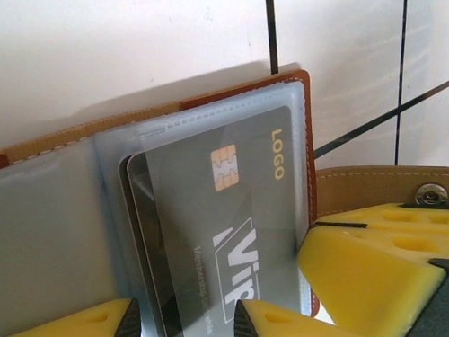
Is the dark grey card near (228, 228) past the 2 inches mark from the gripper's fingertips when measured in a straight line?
Nope.
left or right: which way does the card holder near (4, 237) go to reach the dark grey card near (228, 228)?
Right.
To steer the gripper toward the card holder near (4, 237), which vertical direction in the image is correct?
Up.
